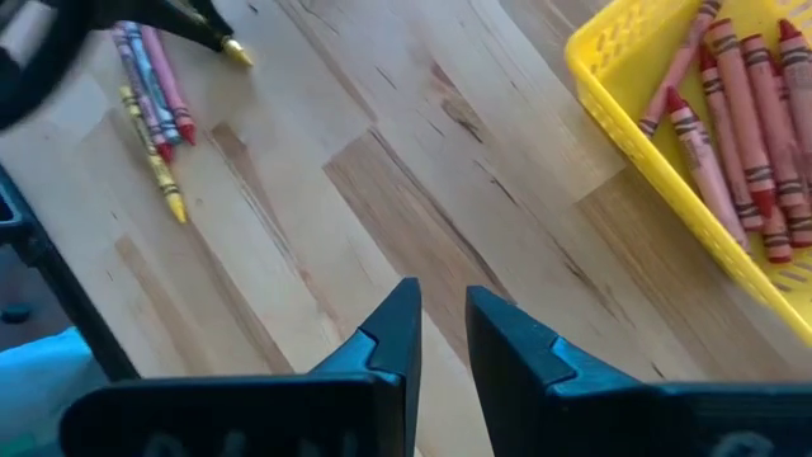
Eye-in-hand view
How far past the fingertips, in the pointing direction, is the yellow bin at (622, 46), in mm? About 113 millimetres.
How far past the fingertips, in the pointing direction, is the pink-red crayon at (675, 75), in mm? About 113 millimetres.
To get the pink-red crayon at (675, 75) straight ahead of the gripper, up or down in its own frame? It's up in the gripper's frame.
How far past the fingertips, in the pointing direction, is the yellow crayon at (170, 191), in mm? About 148 millimetres.
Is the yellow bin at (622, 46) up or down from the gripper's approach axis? Go up.
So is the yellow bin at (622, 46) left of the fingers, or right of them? Right, no doubt.
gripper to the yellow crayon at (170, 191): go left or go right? left
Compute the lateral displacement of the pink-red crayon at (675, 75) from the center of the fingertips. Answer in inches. Roughly 5 inches right.
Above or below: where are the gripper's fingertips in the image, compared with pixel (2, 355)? The gripper's fingertips appear above pixel (2, 355) in the image.
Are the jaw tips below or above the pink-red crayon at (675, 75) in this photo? In the photo, the jaw tips are below the pink-red crayon at (675, 75).
